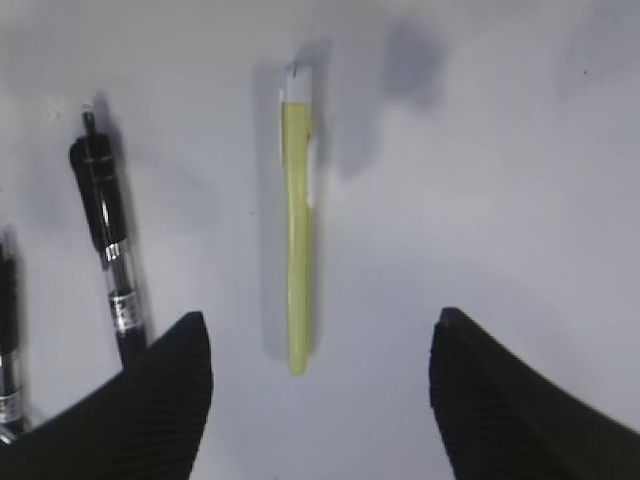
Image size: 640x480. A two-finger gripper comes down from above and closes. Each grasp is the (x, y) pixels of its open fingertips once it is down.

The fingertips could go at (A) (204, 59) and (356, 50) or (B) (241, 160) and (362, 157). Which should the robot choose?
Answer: B

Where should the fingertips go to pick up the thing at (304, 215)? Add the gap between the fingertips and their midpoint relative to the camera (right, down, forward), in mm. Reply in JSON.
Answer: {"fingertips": [[261, 231], [343, 233]], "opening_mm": 34, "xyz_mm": [-8, 5, 199]}

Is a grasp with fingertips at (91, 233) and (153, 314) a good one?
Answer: No

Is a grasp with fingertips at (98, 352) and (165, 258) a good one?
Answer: No

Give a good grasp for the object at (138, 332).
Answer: [[48, 242], [185, 223]]

